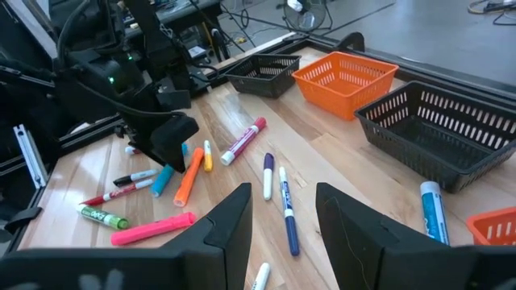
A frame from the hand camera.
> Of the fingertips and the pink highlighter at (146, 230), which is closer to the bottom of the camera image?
The pink highlighter at (146, 230) is closer to the bottom edge than the fingertips.
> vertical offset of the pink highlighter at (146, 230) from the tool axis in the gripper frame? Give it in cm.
The gripper's vertical error to the pink highlighter at (146, 230), expressed in its own frame, is 17.5 cm down.
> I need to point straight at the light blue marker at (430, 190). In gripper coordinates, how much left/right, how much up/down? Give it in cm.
Shift 17.2 cm to the right and 8.5 cm down.
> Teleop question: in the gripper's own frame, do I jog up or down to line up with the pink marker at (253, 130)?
For pointing at the pink marker at (253, 130), the required vertical shift in the tool frame is down.
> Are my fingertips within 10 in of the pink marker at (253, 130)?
No
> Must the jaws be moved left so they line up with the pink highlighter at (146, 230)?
Yes
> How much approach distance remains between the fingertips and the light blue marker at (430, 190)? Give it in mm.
147 mm ahead.
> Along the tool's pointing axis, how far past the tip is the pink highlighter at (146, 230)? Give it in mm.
Estimated 195 mm.
